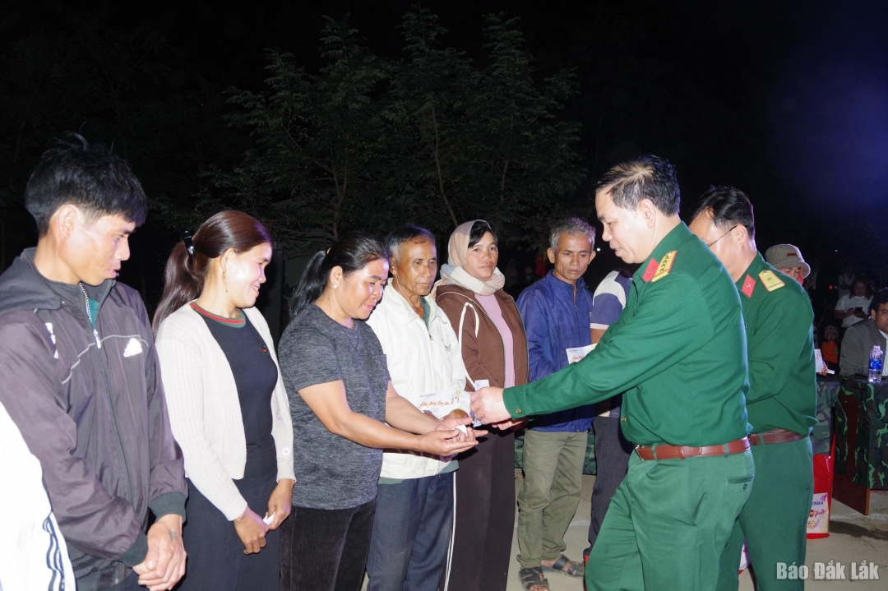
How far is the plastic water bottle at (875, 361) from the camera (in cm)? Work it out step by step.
Edges: (877, 345), (874, 382)
Real span: about 32.2 cm
Span in pixels = sqrt((877 - 874)^2 + (382 - 345)^2) = 37 px
Focal length: about 630 px
Depth = focal length * real span / span in pixels = 630 * 32.2 / 37 = 548.3 cm
